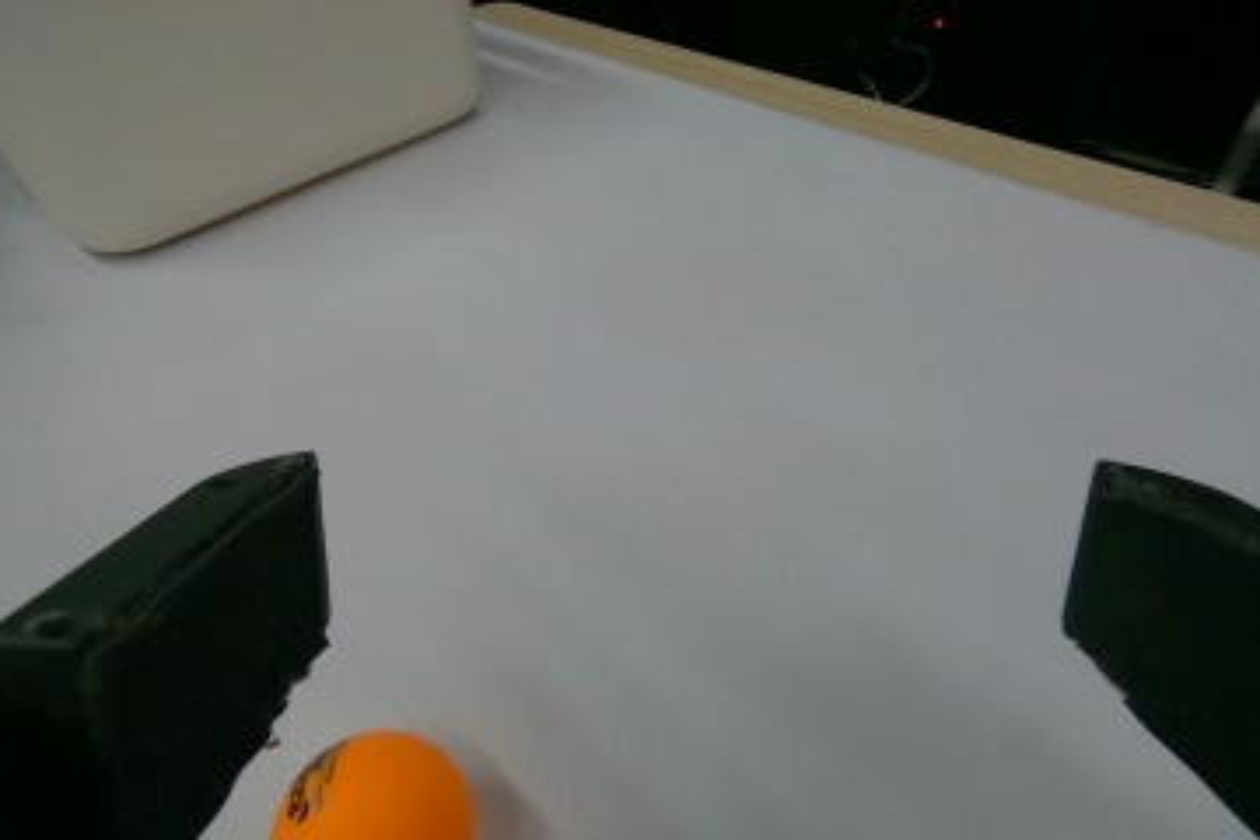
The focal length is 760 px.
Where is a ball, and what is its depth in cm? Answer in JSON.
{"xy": [372, 789], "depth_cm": 14.9}
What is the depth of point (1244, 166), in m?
1.242
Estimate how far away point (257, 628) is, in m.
0.074
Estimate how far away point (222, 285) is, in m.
0.345
